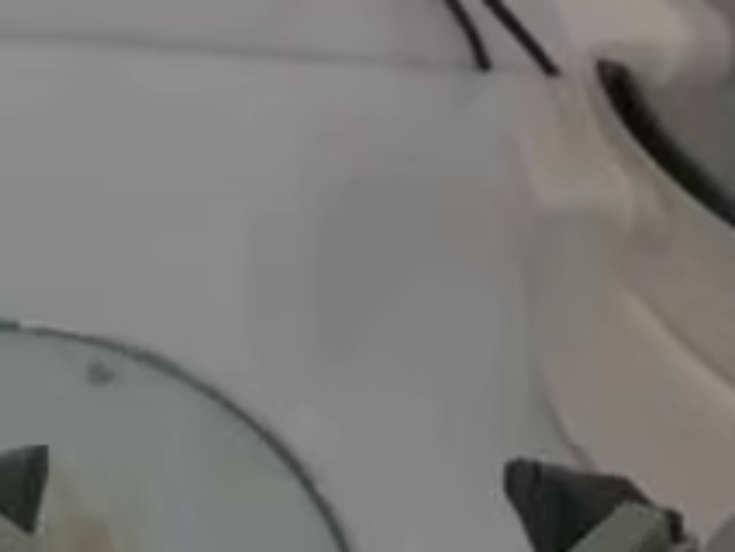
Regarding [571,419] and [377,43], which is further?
[377,43]

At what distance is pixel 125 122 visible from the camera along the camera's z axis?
60.7 centimetres

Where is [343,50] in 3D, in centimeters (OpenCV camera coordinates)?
(-1.6, -13.8, 69.0)

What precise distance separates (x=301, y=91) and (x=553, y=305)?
0.791 ft

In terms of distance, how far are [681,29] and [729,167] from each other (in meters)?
0.04

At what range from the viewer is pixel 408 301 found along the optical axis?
0.54m

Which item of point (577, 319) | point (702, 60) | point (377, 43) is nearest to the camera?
point (702, 60)

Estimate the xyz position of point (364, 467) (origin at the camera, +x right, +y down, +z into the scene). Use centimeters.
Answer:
(-0.3, 7.4, 45.4)

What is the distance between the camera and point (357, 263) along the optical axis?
0.55m

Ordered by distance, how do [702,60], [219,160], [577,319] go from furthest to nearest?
[219,160]
[577,319]
[702,60]

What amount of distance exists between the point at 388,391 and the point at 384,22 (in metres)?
0.28

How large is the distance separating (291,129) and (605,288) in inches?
9.86

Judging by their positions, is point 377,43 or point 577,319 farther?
point 377,43

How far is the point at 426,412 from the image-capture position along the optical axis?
0.48 m

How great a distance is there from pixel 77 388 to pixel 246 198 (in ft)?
0.53

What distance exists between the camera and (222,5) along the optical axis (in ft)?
2.16

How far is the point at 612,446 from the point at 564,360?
4.2cm

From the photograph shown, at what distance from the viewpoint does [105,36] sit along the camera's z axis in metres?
0.66

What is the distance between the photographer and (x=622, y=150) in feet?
1.30

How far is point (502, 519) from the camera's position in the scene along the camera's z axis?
448 millimetres

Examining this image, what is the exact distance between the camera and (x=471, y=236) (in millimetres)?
581

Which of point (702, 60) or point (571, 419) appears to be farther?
point (571, 419)

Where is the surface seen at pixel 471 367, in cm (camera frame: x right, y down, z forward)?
(4.3, 3.9, 50.8)
